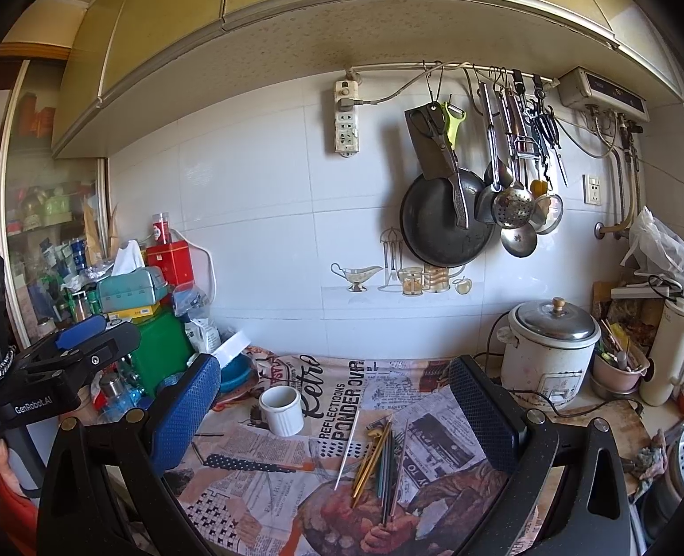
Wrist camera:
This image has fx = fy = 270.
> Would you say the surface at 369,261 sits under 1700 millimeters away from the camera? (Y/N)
Y
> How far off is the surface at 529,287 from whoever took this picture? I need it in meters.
0.628 meters
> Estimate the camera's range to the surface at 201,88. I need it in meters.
0.517 meters
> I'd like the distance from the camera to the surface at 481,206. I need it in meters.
0.531 meters
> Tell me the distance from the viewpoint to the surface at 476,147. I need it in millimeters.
560 millimeters
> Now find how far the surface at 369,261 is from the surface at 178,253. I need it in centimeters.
56.3 centimeters
